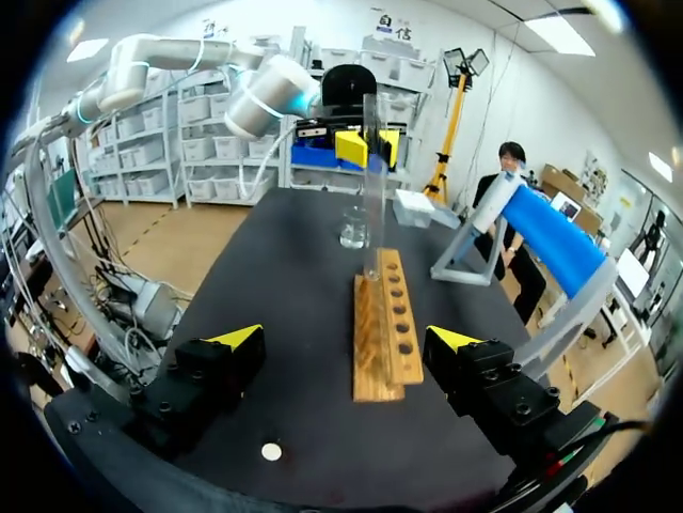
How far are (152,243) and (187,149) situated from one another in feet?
3.190

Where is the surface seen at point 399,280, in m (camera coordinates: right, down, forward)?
(0.082, 0.047, 0.336)

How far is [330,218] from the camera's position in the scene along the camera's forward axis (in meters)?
0.639

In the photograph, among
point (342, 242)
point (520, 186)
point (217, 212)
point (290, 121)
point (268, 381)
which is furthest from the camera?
point (217, 212)

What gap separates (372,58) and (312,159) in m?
1.036

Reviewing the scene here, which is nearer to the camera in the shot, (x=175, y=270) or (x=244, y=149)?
(x=175, y=270)

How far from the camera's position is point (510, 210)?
294 millimetres

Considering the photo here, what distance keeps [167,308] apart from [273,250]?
35.03 inches

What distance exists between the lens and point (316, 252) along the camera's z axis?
503 millimetres

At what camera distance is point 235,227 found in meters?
1.875

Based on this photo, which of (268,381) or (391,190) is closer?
(268,381)

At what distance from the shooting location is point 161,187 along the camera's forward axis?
2.097 m

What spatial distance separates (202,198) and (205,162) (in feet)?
1.313

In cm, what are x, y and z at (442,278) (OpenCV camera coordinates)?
(21.7, 6.4, 47.2)

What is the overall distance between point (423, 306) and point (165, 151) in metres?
2.636

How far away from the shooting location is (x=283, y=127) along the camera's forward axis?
5.366 ft

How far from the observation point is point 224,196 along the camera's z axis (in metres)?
1.984

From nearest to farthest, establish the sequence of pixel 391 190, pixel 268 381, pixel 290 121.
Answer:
pixel 268 381, pixel 290 121, pixel 391 190

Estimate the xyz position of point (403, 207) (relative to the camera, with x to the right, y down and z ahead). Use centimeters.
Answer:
(16.8, -12.1, 63.2)

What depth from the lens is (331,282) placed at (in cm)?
43.3

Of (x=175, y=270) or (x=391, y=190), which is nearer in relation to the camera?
(x=175, y=270)

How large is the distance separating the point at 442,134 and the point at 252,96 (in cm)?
235.2

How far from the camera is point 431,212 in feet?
2.080
